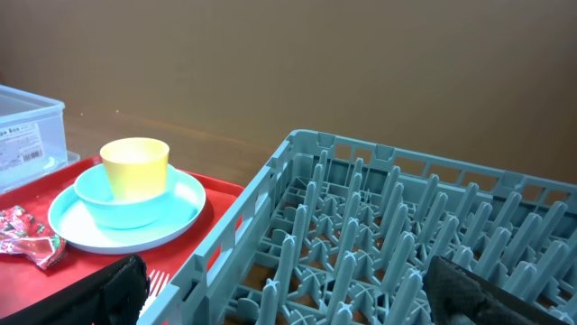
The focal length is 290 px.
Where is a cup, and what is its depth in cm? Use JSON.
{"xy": [135, 156], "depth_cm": 36.7}
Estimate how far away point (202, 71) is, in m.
0.631
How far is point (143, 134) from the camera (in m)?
0.639
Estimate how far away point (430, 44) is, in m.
0.490
